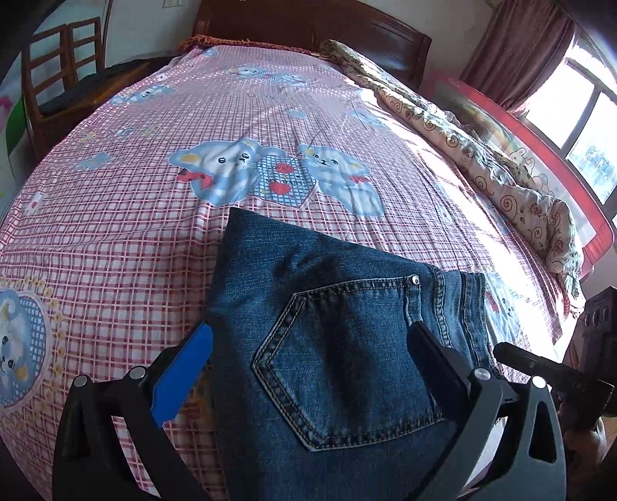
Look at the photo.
the point at (143, 174) camera depth ... 9 inches
depth reading for the point at (351, 61) ... 35 inches
camera range to the point at (307, 243) ... 7 inches
farther object (the point at (387, 375) | the point at (353, 171)) ... The point at (353, 171)
proximity winner the point at (372, 399) vs the point at (302, 241) ... The point at (372, 399)
line length the point at (387, 375) to the point at (351, 61) ... 53 inches
